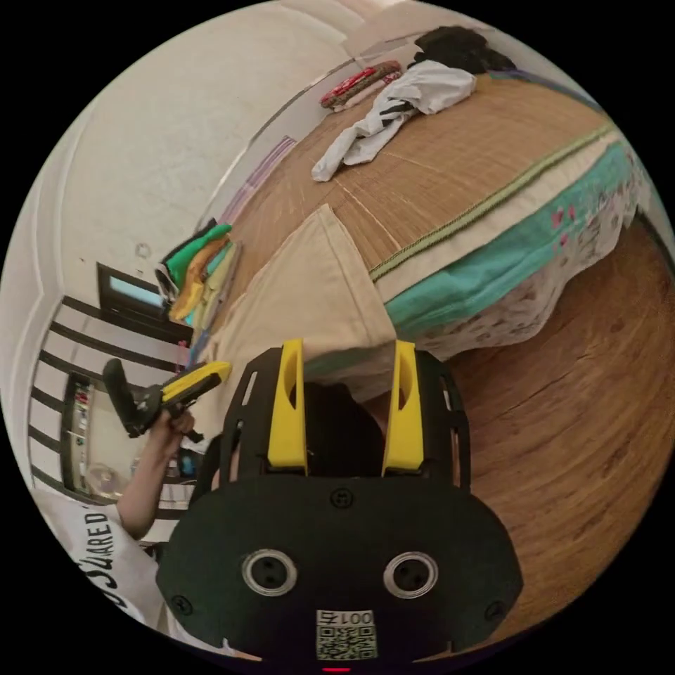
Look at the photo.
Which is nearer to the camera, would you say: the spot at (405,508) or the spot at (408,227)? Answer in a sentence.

The spot at (405,508) is closer.

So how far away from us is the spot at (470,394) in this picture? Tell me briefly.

Depth: 614 mm.

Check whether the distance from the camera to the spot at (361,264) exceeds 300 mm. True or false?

False

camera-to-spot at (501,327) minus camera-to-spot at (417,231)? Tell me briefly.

84 mm farther.

